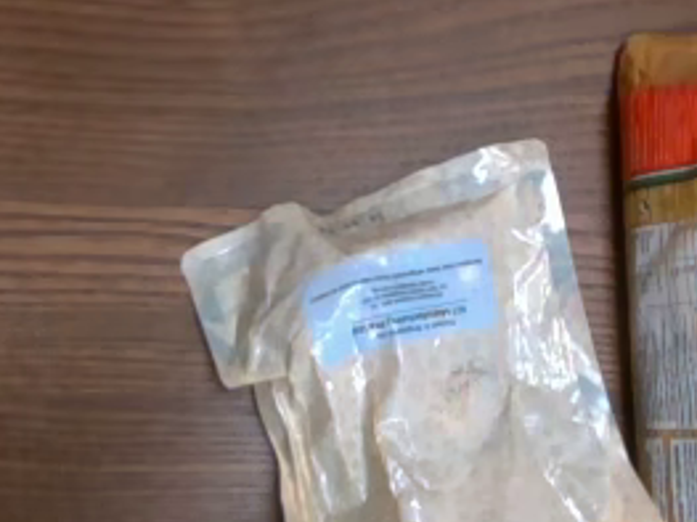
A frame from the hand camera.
**Report the depth value at the spot at (261,282). Round it.**
Roughly 32 cm

**If I drew a straight line from the spot at (640,417) to the spot at (457,263), how long would it be? Round it.**
Roughly 10 cm

**The spot at (253,3) is it farther from camera than the spot at (86,512)?**
Yes

**The spot at (457,263): more than 50 cm from the lens or not?**
No

